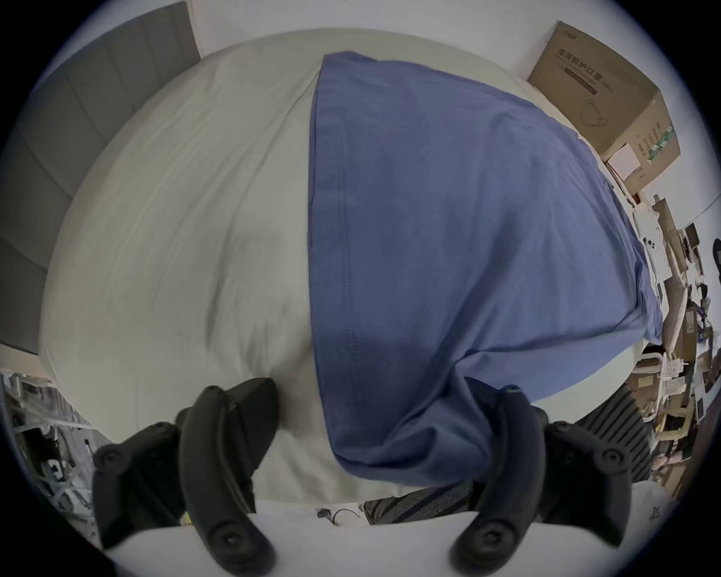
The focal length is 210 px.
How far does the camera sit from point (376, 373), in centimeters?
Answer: I'd say 11.9 cm.
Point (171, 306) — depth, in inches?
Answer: Its depth is about 3.8 in.
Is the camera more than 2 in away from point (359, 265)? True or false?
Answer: True
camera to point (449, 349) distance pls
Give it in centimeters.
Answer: That's 13.5 cm.
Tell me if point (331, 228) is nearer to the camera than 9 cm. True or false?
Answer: False
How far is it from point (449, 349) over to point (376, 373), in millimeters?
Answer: Straight line: 54 mm.
